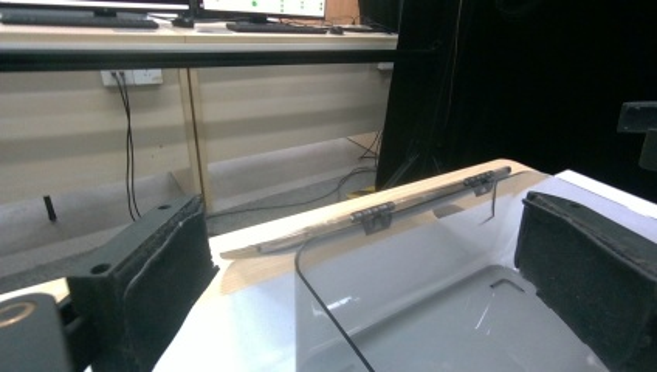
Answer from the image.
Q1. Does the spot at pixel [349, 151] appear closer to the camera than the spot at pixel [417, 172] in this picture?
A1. nope

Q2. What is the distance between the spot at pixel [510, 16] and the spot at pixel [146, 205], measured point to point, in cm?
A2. approx. 161 centimeters

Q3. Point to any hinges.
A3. [377, 217]

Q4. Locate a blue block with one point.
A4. not found

